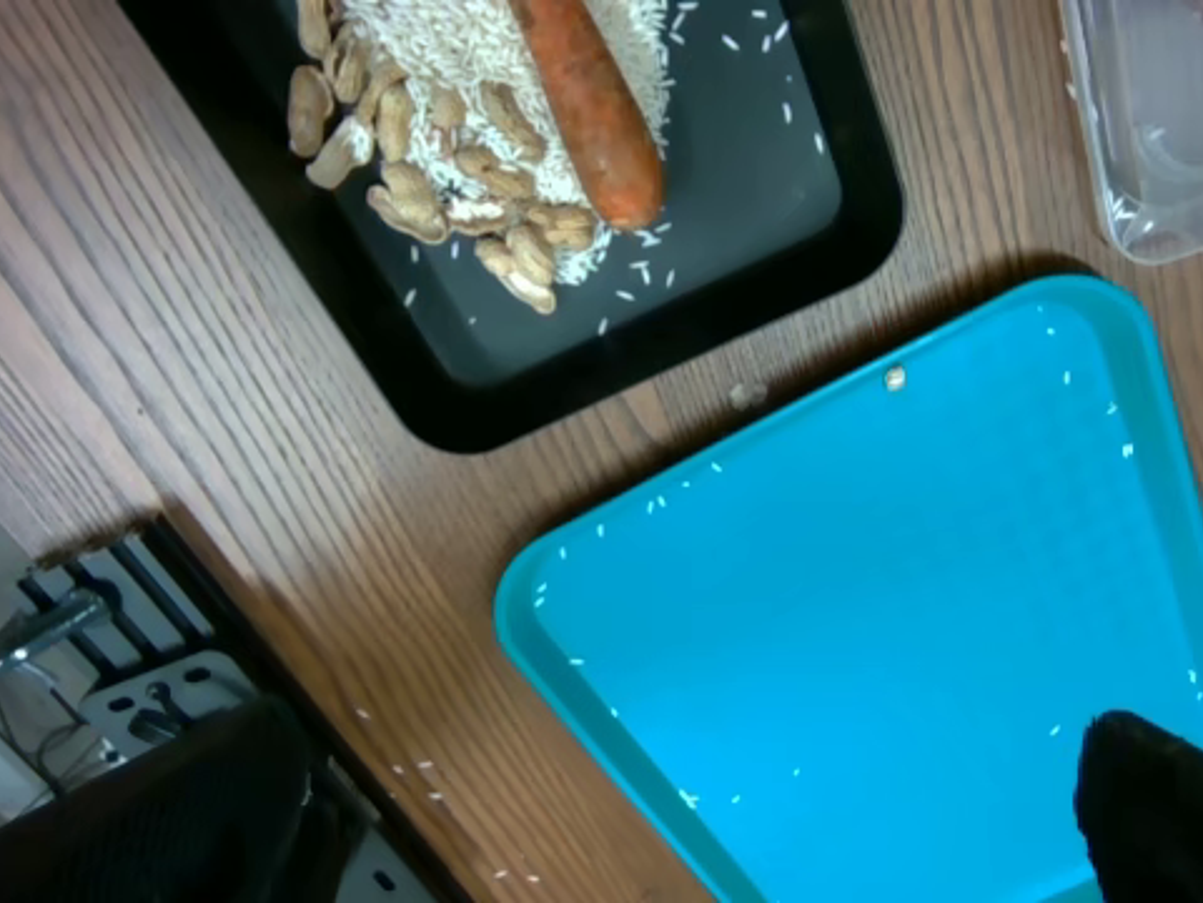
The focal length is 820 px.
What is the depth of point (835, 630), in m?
0.390
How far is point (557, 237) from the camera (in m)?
0.285
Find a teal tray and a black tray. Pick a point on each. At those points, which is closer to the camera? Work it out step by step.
Teal tray: pixel (828, 635), depth ≈ 39.1 cm
Black tray: pixel (783, 214), depth ≈ 30.0 cm
Comparison: 30.0 < 39.1
Closer: black tray
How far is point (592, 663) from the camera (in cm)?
38.2
